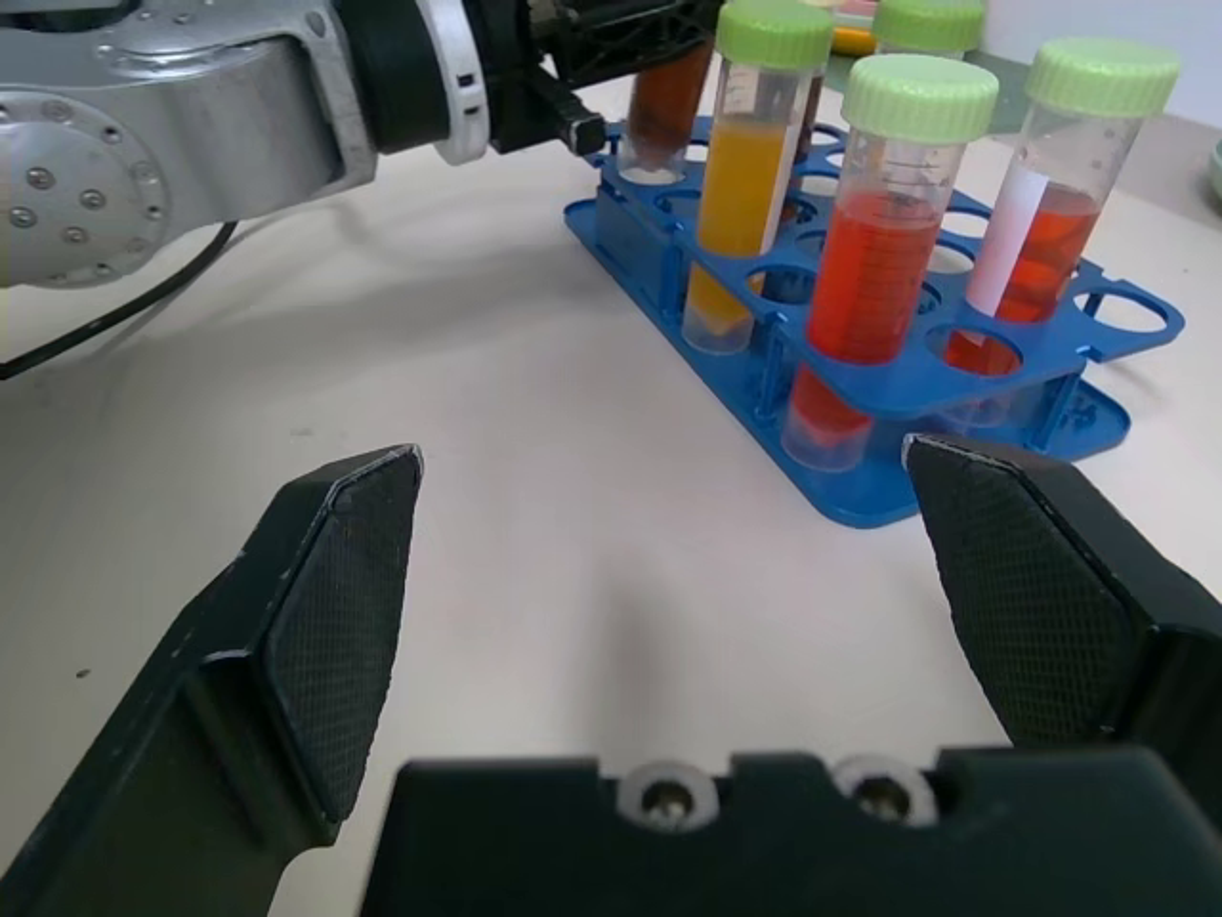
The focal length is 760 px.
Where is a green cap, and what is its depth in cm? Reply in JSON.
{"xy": [1100, 77], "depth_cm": 17.9}
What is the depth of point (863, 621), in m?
0.195
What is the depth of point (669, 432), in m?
0.252
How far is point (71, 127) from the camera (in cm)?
18.3
